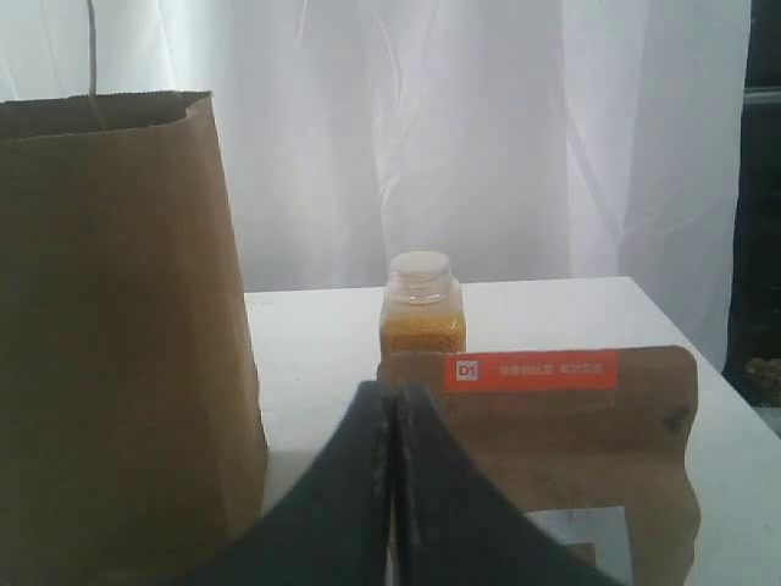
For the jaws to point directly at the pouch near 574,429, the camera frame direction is down.
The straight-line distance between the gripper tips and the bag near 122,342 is 16.4 centimetres.
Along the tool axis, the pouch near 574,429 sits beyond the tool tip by 9.1 centimetres.
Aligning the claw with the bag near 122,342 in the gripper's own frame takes 10.6 centimetres to the left and 4.2 centimetres down.
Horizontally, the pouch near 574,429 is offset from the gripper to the right.
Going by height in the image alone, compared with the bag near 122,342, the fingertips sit lower.
